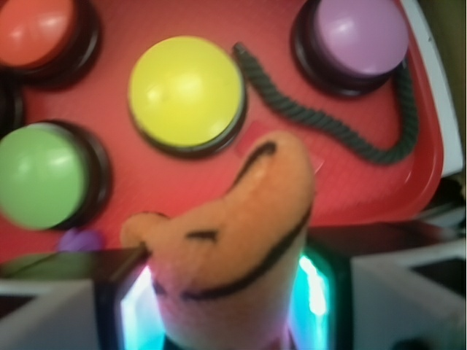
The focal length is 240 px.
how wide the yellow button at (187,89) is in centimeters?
7.2 cm, roughly.
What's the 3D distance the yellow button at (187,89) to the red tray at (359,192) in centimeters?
Estimated: 15.4 cm.
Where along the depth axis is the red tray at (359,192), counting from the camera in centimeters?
Roughly 19.0 cm.
